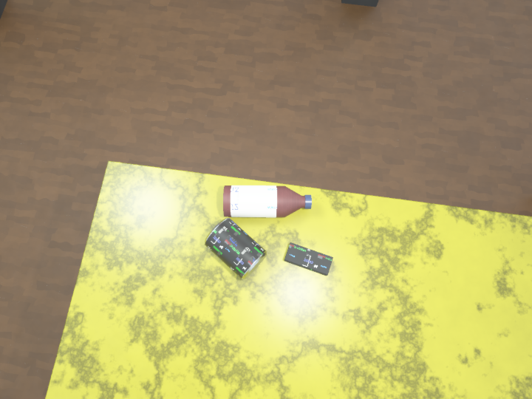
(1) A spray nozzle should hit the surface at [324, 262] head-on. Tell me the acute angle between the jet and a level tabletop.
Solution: 90 deg.
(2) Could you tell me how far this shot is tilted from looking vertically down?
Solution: 16 deg.
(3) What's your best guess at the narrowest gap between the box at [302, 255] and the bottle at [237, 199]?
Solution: 53 millimetres.
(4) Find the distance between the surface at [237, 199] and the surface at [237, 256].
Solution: 115 millimetres.
